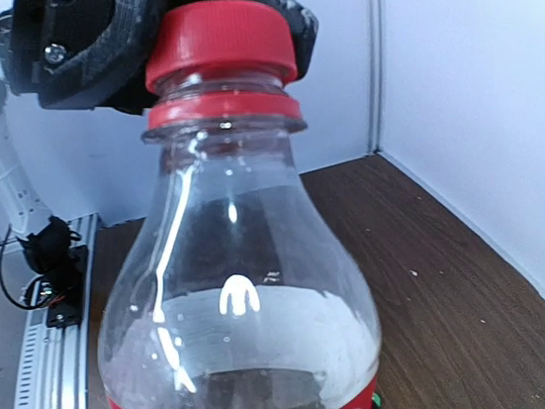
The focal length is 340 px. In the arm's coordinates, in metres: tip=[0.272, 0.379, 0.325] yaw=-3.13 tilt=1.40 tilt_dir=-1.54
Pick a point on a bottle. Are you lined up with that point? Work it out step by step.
Bottle: pixel (239, 331)
Going straight down, the gripper lands at: (251, 383)
Gap right in the picture ≈ 0.005 m (measured parallel to the ground, though from here the point appears left of the landing spot)
Gap up in the picture ≈ -0.016 m (measured parallel to the ground, though from here the point appears above the landing spot)
Picture right, in the arm's axes = (cos(yaw), sin(yaw)) = (cos(-3.13), sin(-3.13)) = (-1.000, -0.012)
Picture up, in the arm's axes = (-sin(yaw), cos(yaw)) = (0.012, -1.000)
Move = gap right × picture right + gap up × picture up = 0.005 × (-1.000, -0.012) + (-0.016) × (0.012, -1.000) = (-0.005, 0.016) m
Goal = tip + move = (0.272, 0.379) + (-0.005, 0.016) = (0.267, 0.395) m
Length of the move = √((-0.005)² + 0.016²) = 0.017 m
Lined up (within 0.02 m)? 0.017 < 0.02, so yes
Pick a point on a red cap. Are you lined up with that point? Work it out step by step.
Red cap: pixel (209, 32)
Going straight down, the gripper lands at: (251, 383)
Gap right in the picture ≈ 0.003 m
Gap up in the picture ≈ 0.019 m
Picture right, in the arm's axes = (cos(yaw), sin(yaw)) = (cos(-3.13), sin(-3.13)) = (-1.000, -0.012)
Picture up, in the arm's axes = (-sin(yaw), cos(yaw)) = (0.012, -1.000)
Move = gap right × picture right + gap up × picture up = 0.003 × (-1.000, -0.012) + 0.019 × (0.012, -1.000) = (-0.003, -0.019) m
Goal = tip + move = (0.272, 0.379) + (-0.003, -0.019) = (0.269, 0.360) m
Length of the move = √((-0.003)² + (-0.019)²) = 0.019 m
Lined up (within 0.02 m)? 0.019 < 0.02, so yes
